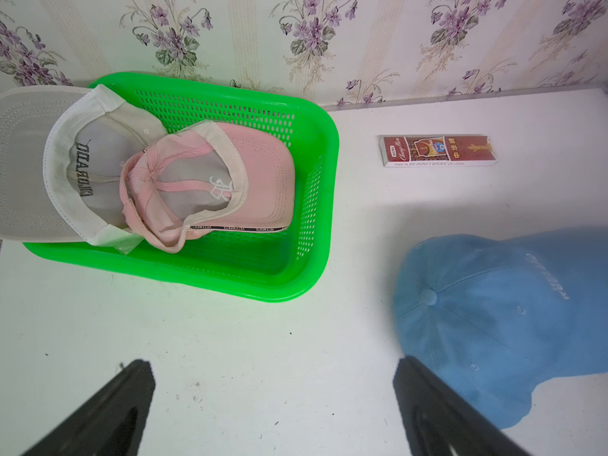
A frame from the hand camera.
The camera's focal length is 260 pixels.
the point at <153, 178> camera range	350 millimetres
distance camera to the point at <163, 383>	314 millimetres
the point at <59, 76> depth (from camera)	364 millimetres
